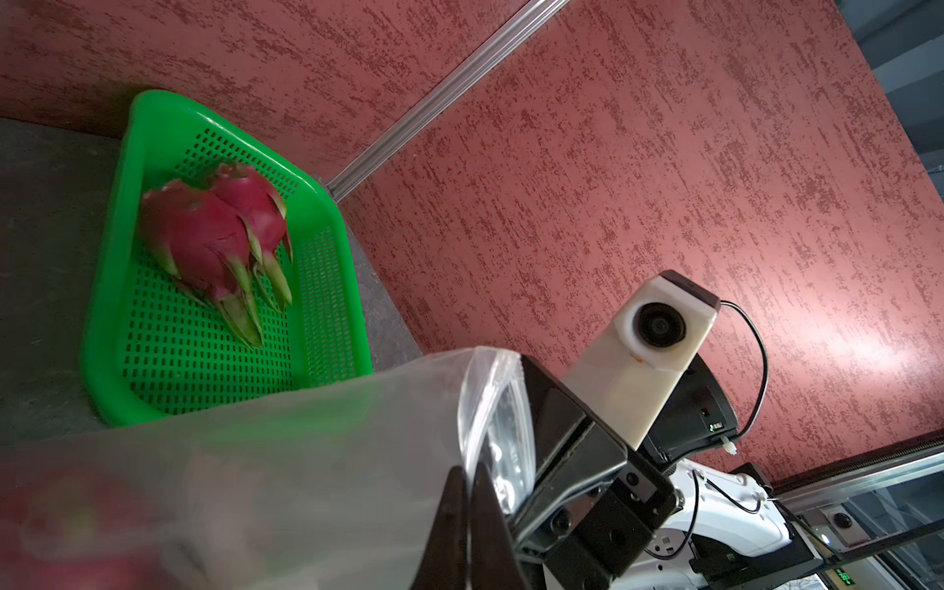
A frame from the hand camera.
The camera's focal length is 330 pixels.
Quick check: is the dragon fruit located at (191, 228) less than 4 cm wide?
no
in the picture, is the dragon fruit located at (191, 228) down or up relative to the basket located at (165, 361)?
up
Does the basket located at (165, 361) need moving right or left to be centred horizontally in the frame?
right
